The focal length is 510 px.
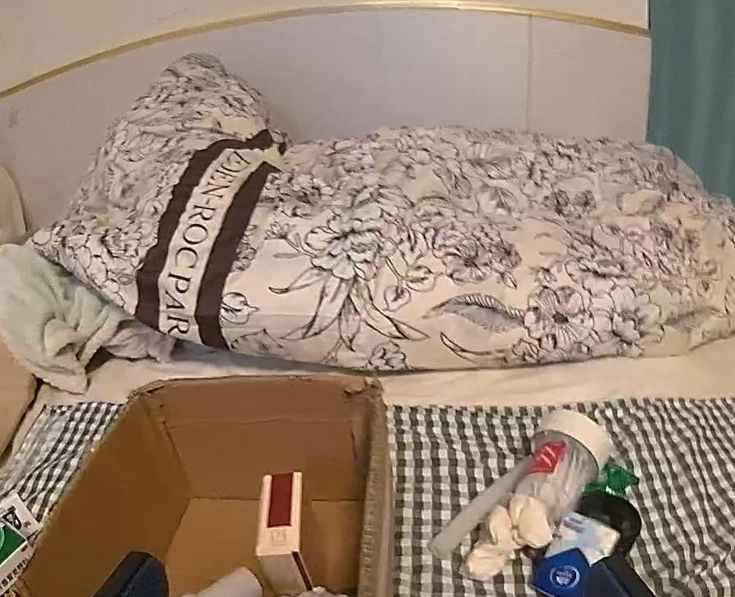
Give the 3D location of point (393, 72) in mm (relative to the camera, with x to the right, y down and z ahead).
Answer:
(63, -600, 1238)

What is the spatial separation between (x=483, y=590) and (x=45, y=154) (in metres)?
1.74

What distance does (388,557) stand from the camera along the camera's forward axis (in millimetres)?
313

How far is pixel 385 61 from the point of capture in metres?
1.23

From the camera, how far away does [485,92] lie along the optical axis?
1232 millimetres

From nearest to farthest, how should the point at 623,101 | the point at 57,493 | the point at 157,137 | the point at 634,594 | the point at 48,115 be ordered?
the point at 634,594 < the point at 57,493 < the point at 157,137 < the point at 623,101 < the point at 48,115

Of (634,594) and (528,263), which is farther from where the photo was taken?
(528,263)

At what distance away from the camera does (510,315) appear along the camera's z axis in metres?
0.65

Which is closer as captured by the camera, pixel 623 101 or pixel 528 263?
pixel 528 263

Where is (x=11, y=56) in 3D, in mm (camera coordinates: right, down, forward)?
(-1168, -908, 1265)

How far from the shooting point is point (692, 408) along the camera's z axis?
0.55m

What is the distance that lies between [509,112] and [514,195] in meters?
0.54

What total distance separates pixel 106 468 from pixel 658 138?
147.4 cm

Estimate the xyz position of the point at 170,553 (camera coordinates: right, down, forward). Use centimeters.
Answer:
(-19.3, 23.6, 41.6)

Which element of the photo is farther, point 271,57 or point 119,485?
point 271,57

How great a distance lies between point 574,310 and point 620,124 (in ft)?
2.78

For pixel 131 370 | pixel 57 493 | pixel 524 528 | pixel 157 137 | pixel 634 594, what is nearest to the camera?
pixel 634 594

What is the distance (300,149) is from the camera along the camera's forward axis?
103.8 centimetres

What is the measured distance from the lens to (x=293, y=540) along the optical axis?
0.31 metres

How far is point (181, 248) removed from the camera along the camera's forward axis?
25.51 inches

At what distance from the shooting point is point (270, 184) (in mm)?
729

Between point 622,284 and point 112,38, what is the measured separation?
58.16 inches
